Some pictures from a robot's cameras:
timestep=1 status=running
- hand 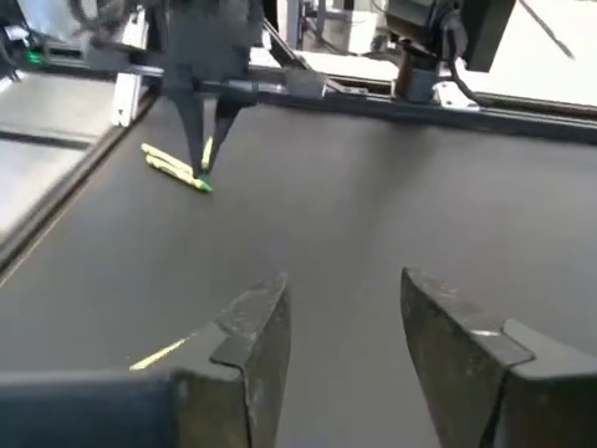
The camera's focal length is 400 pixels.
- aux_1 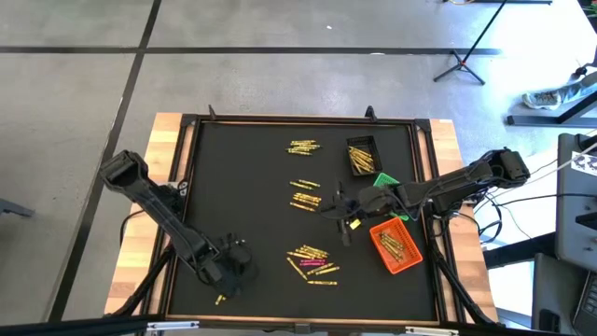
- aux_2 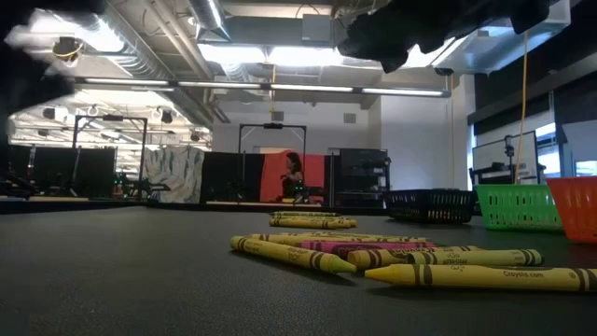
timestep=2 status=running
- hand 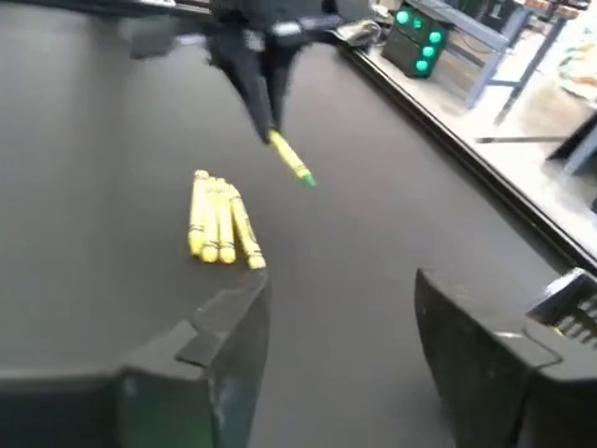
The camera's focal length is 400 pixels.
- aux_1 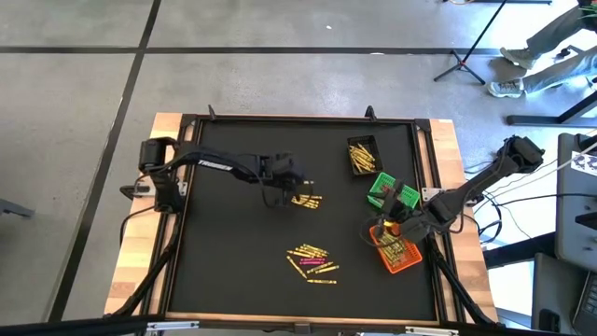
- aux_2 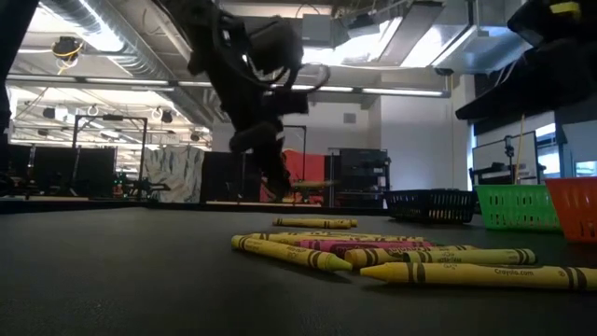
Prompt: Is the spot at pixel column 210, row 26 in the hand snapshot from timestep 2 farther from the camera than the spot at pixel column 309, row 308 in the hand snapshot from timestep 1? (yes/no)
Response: No.

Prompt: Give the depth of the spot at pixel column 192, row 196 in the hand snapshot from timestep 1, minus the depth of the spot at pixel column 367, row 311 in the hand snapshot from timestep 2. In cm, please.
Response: 12.9 centimeters.

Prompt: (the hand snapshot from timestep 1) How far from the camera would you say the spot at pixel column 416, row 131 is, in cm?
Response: 52.8 centimeters.

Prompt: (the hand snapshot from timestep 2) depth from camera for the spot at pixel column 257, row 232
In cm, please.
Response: 32.1 centimeters.

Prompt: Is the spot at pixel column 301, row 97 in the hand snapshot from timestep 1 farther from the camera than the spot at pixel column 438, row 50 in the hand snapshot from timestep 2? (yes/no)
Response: No.

